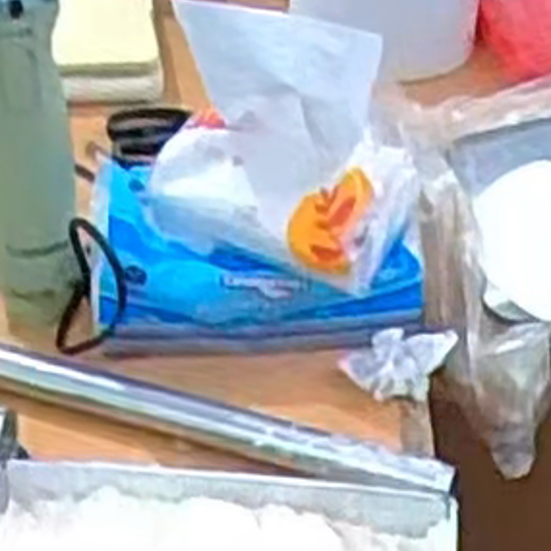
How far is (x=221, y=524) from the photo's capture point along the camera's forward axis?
66.4 centimetres

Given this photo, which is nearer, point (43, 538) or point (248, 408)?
point (43, 538)

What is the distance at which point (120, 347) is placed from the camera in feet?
2.560

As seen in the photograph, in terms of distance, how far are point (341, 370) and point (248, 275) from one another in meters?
0.075

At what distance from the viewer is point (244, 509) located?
0.667 meters

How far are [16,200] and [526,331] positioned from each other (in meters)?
0.284

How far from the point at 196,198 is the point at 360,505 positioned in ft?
0.682

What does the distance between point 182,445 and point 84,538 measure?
0.086m

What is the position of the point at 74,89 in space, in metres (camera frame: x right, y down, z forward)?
(-0.140, -0.130, 1.001)

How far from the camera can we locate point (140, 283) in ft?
2.486

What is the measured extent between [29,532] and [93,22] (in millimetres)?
453

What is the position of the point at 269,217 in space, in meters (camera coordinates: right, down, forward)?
(-0.003, -0.032, 0.762)

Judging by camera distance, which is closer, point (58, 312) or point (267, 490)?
point (267, 490)

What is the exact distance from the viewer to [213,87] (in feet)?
2.468

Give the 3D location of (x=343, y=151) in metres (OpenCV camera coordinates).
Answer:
(0.036, -0.065, 0.733)

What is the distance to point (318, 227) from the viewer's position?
29.15 inches

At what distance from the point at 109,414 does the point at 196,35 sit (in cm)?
20.4

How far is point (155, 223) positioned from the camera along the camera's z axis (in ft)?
2.568

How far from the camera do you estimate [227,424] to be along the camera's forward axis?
0.731 m

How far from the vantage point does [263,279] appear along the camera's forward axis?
2.515 ft

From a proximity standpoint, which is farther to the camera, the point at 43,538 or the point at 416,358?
the point at 416,358
